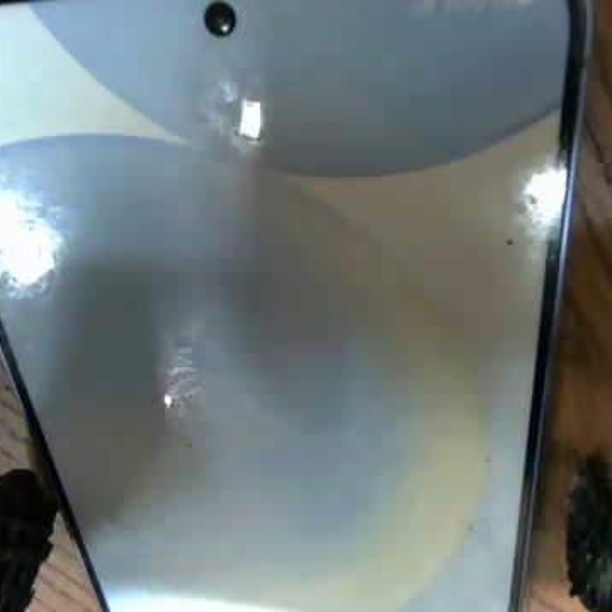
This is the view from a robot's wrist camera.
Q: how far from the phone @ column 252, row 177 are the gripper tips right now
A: Approximately 5.6 cm.
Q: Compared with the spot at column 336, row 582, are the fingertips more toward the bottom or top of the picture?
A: Top.
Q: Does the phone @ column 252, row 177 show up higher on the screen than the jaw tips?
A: Yes.
